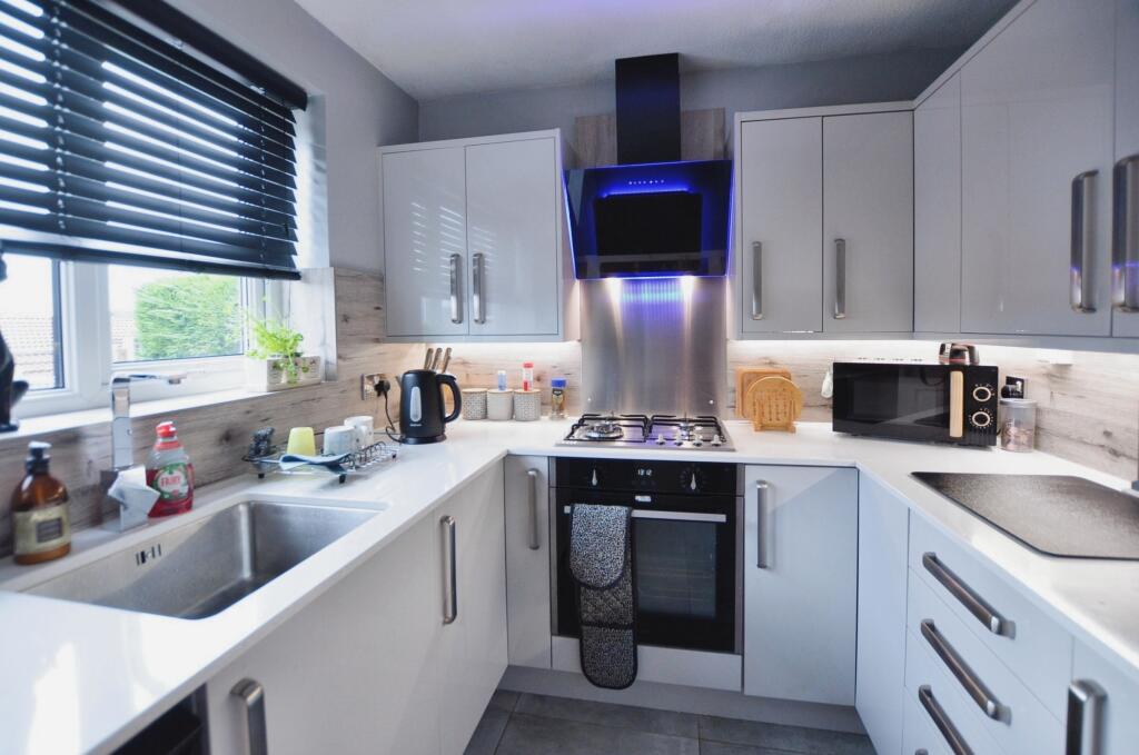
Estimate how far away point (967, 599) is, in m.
0.832
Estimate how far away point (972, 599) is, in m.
0.832
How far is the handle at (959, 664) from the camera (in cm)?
85.4
